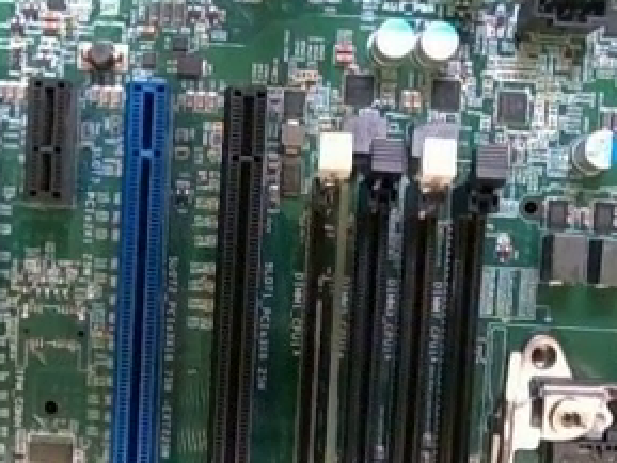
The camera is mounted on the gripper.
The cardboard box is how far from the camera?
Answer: This image doesn't seem to have a cardboard box in it.
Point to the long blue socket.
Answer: (137, 293)
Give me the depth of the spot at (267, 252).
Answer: Looking through the camera, the spot at (267, 252) is about 18.1 centimetres away.
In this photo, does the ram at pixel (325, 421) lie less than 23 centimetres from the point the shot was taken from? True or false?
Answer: true
